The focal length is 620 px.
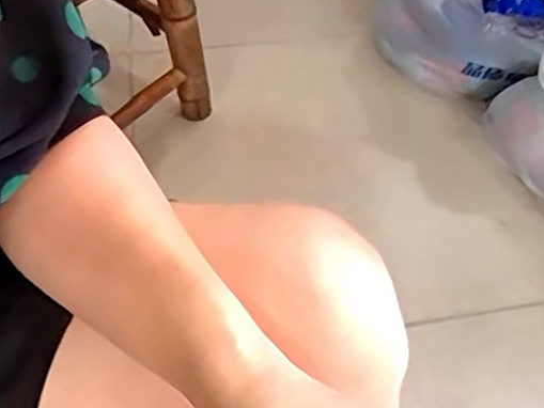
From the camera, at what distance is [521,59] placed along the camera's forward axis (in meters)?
0.932

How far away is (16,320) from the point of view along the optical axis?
0.357 metres

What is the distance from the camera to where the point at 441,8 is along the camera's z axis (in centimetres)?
95.6

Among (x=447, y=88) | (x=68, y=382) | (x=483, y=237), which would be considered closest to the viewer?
(x=68, y=382)

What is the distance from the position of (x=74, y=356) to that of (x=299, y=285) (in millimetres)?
133

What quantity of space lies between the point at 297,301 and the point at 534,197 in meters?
0.720

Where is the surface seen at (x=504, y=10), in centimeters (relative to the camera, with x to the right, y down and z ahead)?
(32.8, -27.3, 85.0)

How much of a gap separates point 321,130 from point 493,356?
1.691 ft

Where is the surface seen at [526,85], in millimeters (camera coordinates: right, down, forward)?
(386, -180, 915)

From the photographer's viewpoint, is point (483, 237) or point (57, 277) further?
point (483, 237)

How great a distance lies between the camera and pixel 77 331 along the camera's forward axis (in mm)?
352

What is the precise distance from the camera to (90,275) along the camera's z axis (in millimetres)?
303

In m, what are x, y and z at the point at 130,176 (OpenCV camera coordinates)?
(-0.071, -0.014, 0.330)

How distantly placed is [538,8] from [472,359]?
0.500 m

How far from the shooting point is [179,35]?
0.893 meters

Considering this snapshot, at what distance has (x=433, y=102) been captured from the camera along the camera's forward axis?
43.18 inches

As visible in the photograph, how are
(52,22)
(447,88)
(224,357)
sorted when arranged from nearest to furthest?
1. (224,357)
2. (52,22)
3. (447,88)

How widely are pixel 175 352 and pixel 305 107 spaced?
0.941 meters

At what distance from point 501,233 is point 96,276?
75.8 centimetres

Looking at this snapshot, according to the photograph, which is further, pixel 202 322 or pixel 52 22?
pixel 52 22

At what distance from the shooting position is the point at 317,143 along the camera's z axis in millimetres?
1111

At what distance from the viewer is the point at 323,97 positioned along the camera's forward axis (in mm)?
1186

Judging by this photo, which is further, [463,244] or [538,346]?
[463,244]
